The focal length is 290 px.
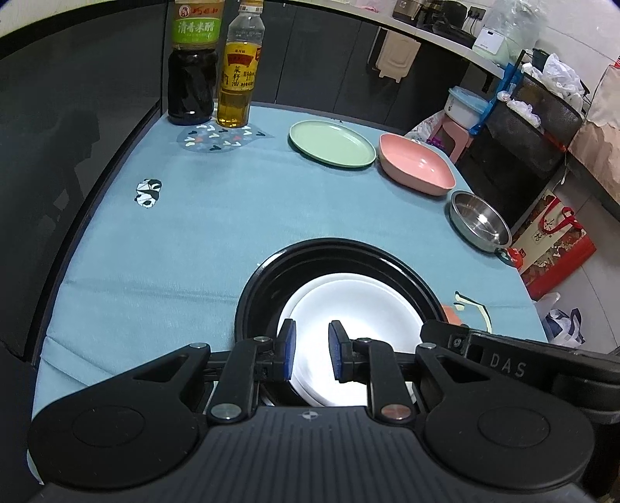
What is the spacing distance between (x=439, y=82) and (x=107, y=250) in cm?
181.5

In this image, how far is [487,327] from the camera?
29.0 centimetres

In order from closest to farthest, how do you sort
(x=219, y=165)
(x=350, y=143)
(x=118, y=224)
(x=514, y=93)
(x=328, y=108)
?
(x=118, y=224)
(x=219, y=165)
(x=350, y=143)
(x=514, y=93)
(x=328, y=108)

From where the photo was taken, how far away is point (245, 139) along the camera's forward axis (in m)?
0.409

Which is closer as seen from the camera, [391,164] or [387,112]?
[391,164]

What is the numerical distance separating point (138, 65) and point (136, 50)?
0.139ft

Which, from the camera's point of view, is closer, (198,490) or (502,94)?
(198,490)

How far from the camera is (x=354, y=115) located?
5.139ft

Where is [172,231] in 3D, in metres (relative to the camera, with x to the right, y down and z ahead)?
(-0.139, -0.029, 0.273)

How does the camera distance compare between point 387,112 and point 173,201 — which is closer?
point 173,201

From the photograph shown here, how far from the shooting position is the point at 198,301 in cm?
23.4

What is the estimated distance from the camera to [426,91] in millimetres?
1415

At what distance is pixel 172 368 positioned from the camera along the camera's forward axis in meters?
0.082

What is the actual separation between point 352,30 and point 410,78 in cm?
44.4

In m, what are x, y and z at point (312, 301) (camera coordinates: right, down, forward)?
(0.002, 0.030, 0.204)

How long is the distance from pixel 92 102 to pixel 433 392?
556 mm

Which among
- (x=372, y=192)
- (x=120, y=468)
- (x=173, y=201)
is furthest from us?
(x=372, y=192)

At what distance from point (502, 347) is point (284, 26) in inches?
62.39

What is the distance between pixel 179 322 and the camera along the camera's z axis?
0.218 meters

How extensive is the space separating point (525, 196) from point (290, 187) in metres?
1.065

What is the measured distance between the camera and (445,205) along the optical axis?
432mm

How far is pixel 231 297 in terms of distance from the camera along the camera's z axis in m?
0.244

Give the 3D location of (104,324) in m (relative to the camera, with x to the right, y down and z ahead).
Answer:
(-0.172, 0.055, 0.195)
